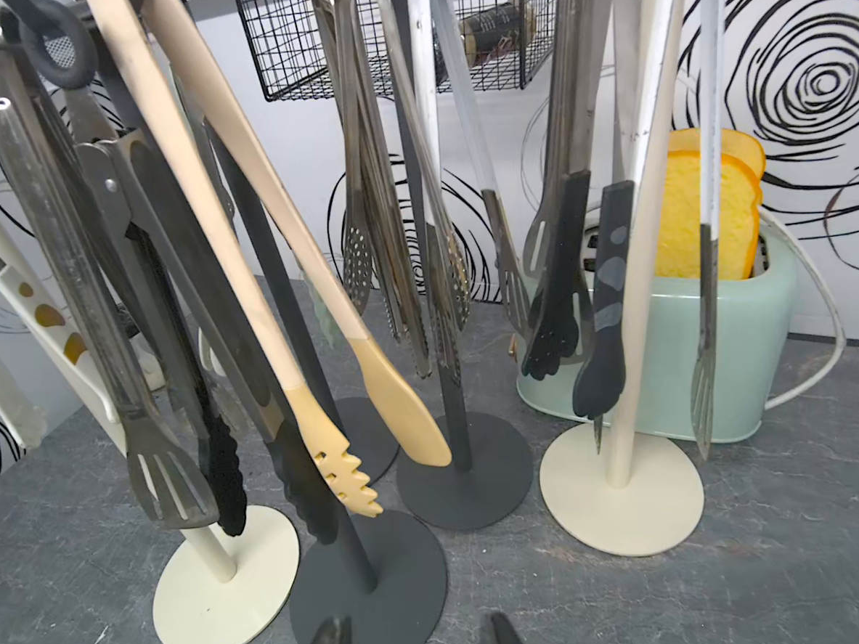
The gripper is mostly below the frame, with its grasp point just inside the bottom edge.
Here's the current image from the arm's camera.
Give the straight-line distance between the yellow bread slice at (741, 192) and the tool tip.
405mm
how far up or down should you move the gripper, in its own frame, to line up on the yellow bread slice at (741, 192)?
31mm up
